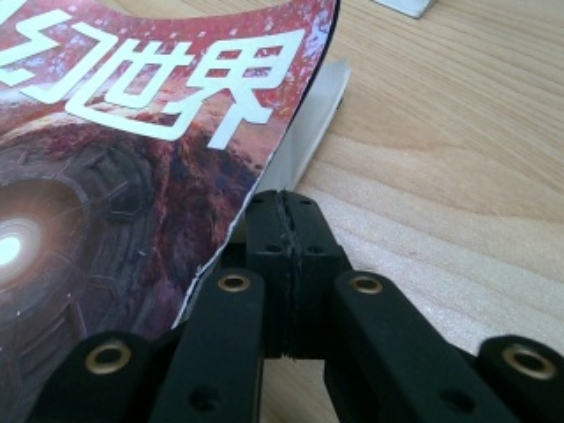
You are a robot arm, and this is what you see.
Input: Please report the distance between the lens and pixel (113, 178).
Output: 9.2 cm.
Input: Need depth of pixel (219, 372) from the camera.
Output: 4.8 cm.
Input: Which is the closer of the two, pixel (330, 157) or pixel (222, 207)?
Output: Pixel (222, 207).
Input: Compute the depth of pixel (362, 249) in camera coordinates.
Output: 11.4 cm.
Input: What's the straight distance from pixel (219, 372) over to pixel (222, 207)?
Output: 3.7 cm.
